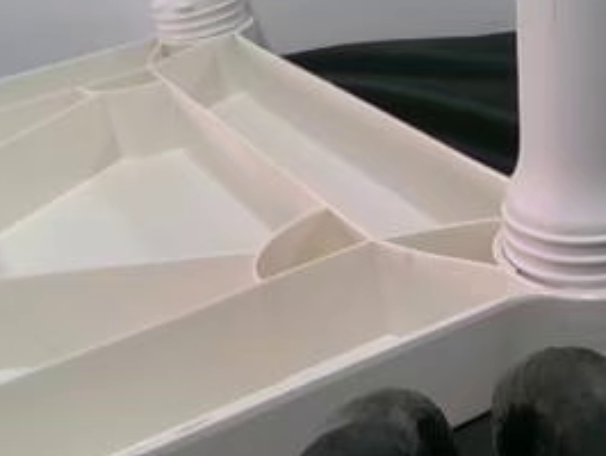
From the camera, how far is the spot at column 58, row 128? Tell me briefly. Looks like 39.2 cm.
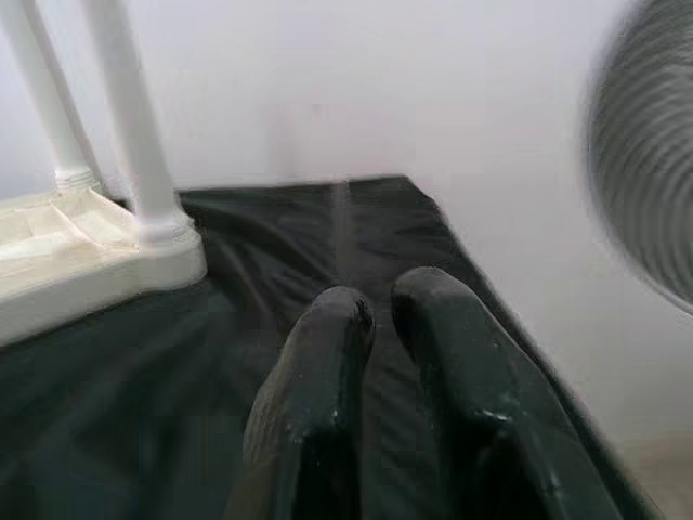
From the camera, how far is the spot at column 141, row 256? Tell me briefly. Looks like 31.0 cm.
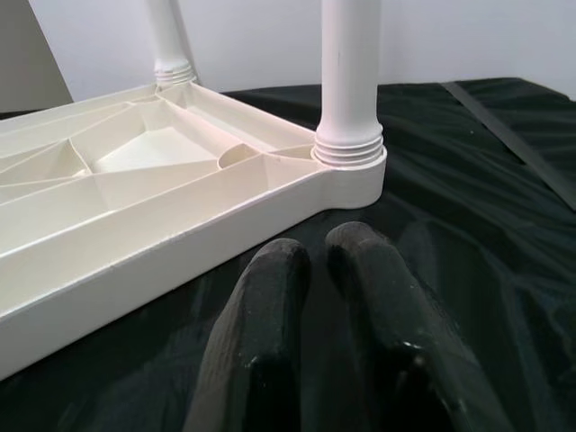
From the camera, how far is the spot at column 229, row 35? Tell me briefly. Looks like 43.4 cm.
